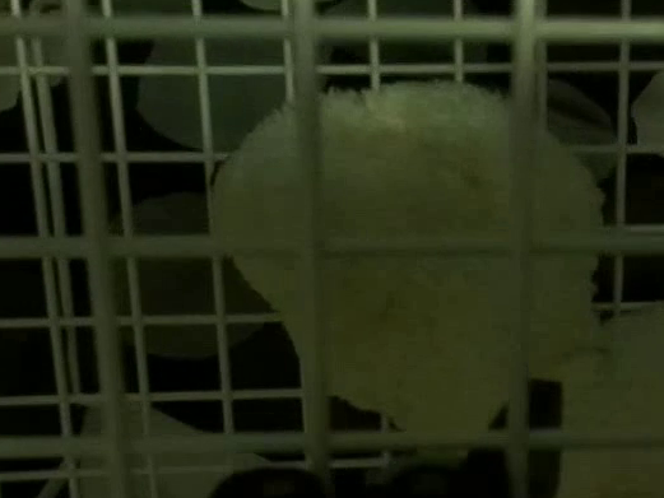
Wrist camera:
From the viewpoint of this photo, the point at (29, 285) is 19.7in away.
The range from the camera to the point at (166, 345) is 20.6in.
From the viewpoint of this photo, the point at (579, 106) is 18.9in away.
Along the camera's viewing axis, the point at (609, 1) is 18.9in out.
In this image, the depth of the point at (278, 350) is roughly 20.3in.
